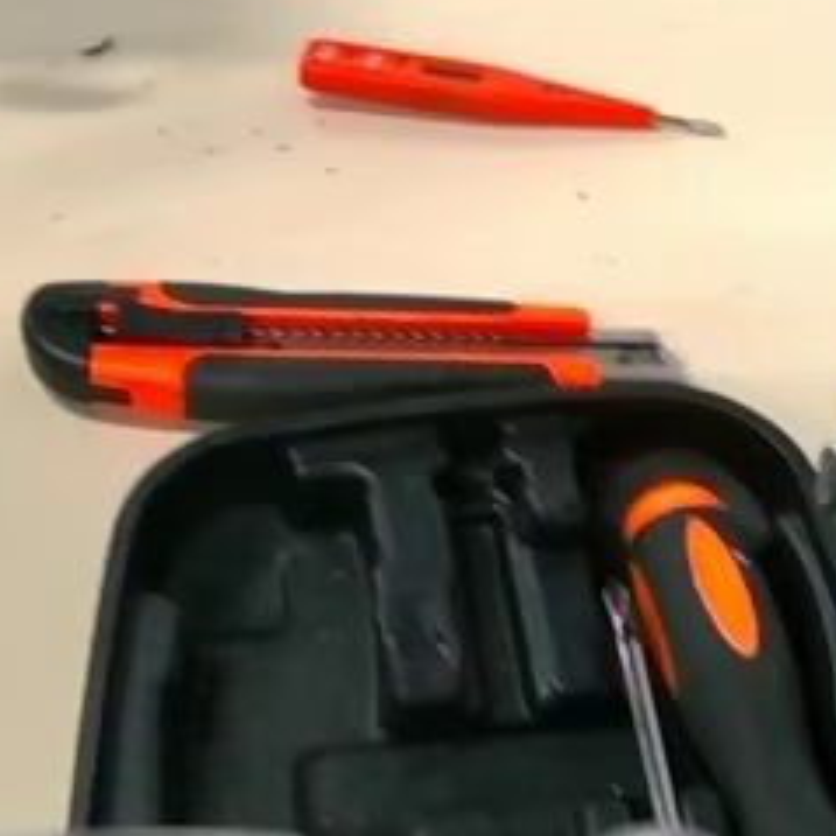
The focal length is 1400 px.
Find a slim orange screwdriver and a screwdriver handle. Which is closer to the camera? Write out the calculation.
Slim orange screwdriver: at (383, 78), depth ≈ 40.4 cm
Screwdriver handle: at (687, 526), depth ≈ 27.0 cm
Compare the depths: 27.0 < 40.4
Closer: screwdriver handle
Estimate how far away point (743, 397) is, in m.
0.324
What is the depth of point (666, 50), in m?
0.423
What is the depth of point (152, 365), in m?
0.321
